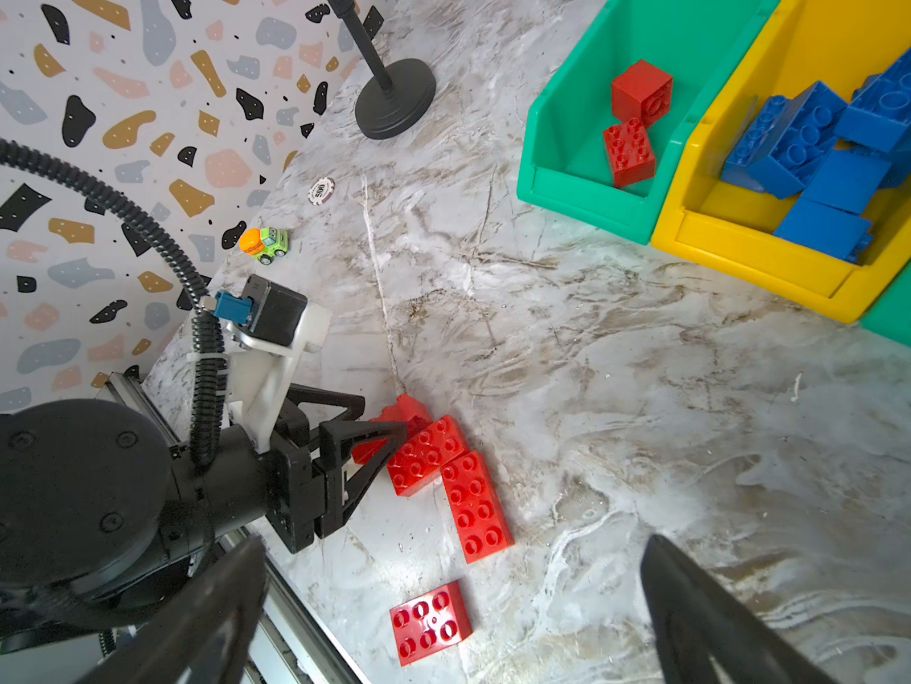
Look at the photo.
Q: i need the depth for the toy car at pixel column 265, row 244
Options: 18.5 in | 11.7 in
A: 18.5 in
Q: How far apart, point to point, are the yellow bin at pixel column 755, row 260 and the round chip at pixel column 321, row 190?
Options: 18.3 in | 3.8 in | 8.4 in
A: 18.3 in
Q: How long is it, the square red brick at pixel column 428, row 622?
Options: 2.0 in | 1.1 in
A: 2.0 in
